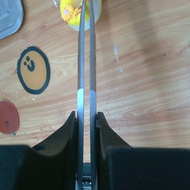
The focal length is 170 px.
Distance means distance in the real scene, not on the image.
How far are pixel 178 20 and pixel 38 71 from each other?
0.249 m

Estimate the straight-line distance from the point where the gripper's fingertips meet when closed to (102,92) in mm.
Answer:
134

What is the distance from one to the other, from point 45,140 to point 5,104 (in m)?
0.341

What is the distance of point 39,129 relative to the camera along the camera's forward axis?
35.0 cm

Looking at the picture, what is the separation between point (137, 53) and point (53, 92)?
16.7cm

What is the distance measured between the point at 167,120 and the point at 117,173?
236 mm

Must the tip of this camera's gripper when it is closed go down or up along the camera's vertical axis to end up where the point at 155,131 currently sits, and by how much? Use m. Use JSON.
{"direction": "down", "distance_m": 0.037}

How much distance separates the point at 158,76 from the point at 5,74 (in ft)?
1.018

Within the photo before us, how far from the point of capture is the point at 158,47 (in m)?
0.235

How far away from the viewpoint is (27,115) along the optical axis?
35.7cm

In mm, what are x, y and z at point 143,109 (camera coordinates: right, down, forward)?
(73, 22, 258)

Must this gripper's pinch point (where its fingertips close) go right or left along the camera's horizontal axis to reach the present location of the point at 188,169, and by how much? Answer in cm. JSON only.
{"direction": "right", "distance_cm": 2.2}

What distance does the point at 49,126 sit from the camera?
338 mm

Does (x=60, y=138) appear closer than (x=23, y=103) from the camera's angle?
Yes

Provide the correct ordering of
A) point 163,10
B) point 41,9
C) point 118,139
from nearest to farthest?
point 118,139 → point 163,10 → point 41,9

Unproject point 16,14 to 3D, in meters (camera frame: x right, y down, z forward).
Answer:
(-0.151, -0.154, 0.324)

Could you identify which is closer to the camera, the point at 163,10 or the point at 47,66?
the point at 163,10

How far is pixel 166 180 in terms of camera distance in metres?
0.030

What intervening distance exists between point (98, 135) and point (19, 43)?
12.33 inches

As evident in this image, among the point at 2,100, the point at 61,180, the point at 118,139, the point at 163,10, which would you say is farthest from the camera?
the point at 2,100

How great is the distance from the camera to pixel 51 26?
0.302 m

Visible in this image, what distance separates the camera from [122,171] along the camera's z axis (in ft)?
0.106

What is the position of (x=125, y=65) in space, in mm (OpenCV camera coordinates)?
(46, -45, 258)

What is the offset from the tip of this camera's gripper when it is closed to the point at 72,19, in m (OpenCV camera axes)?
(-0.023, -0.116, 0.068)

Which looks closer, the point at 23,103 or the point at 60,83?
the point at 60,83

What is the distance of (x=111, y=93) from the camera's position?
0.274 metres

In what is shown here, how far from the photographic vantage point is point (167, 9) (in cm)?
22.4
